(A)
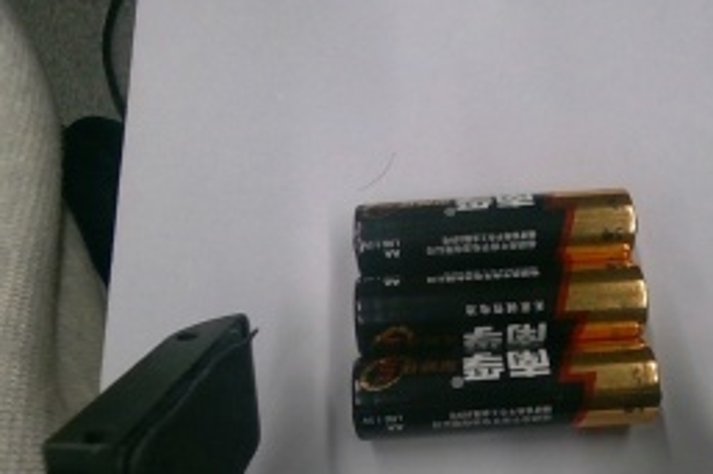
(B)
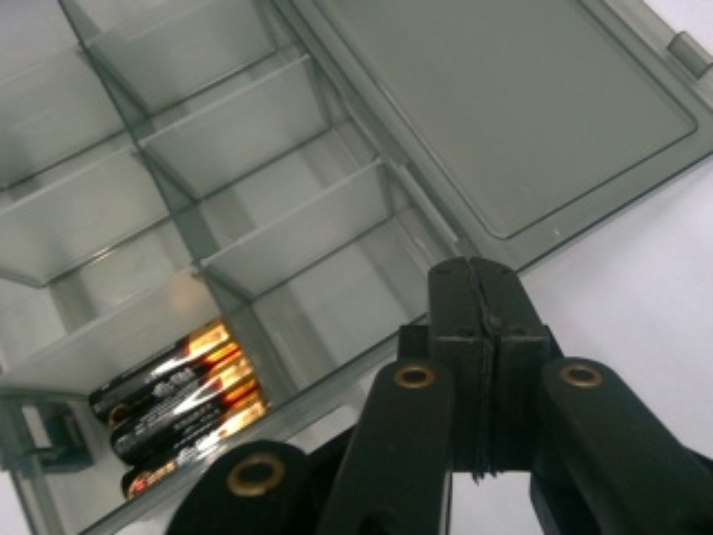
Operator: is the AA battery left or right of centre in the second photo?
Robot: left
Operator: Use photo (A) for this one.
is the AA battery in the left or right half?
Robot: right
